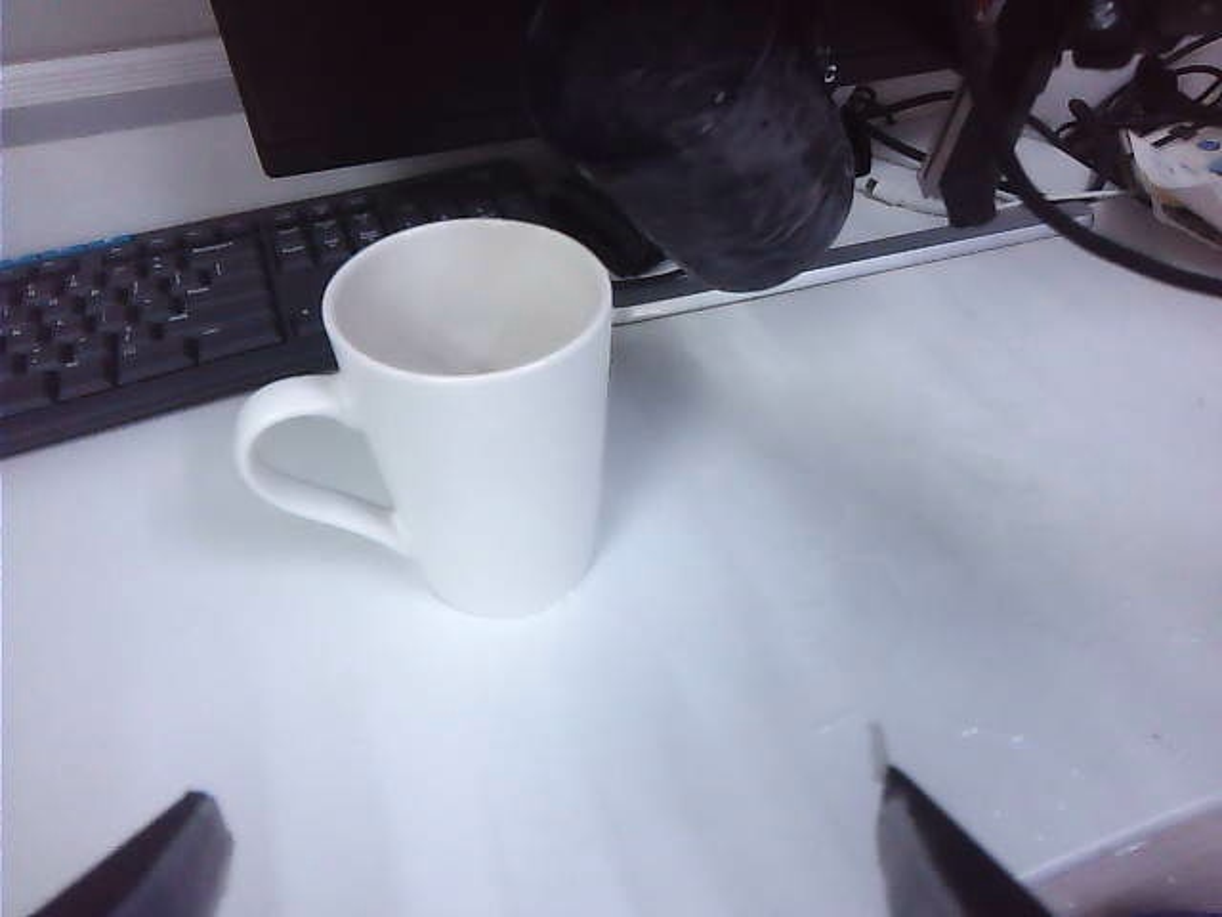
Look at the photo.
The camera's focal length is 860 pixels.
Prompt: Distance of the white cup at x=478, y=411 from the lens? Reply in plain English.
Response: It's about 24.2cm away.

Prompt: Width of the white cup at x=478, y=411 please. Reply in plain English.
Response: Just about 10.3cm.

Prompt: What's the spatial distance between the black cup at x=697, y=115 and the keyboard at x=153, y=325? Reply in plain English.
Response: About 30.1cm.

